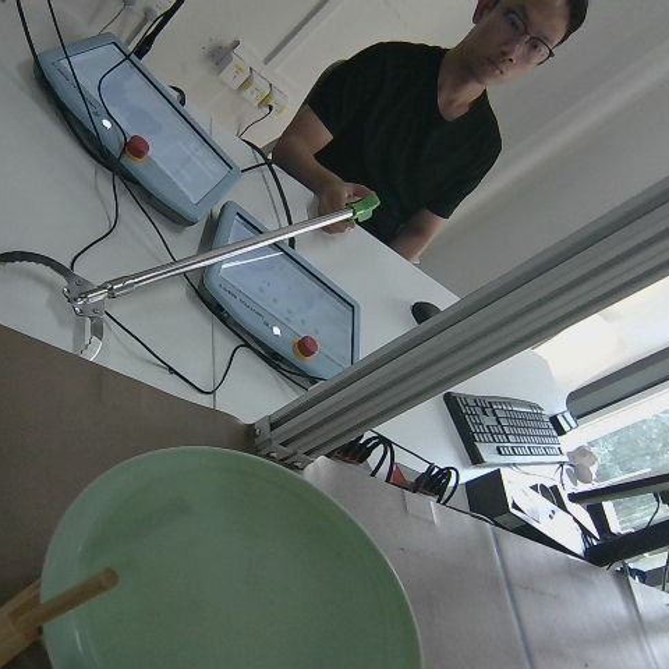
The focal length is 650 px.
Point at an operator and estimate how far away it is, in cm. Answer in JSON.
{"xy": [411, 126], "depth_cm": 149.9}
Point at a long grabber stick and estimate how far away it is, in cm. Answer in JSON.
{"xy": [216, 258], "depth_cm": 85.2}
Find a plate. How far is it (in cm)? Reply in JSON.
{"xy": [229, 572], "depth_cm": 37.5}
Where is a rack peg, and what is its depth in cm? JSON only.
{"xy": [28, 622], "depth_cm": 31.4}
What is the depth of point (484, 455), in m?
1.177
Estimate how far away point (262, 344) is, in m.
0.900
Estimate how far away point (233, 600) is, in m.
0.368
